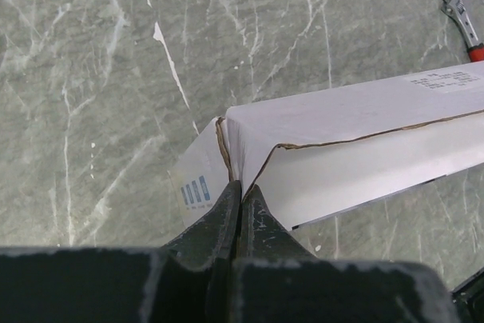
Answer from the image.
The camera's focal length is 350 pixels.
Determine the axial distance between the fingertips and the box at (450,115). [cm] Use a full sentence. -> The box at (450,115) lies ahead of the gripper tips, along the gripper axis, by 5.3 centimetres.
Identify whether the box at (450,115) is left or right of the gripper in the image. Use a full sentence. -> From the hand's current position, the box at (450,115) is to the right.
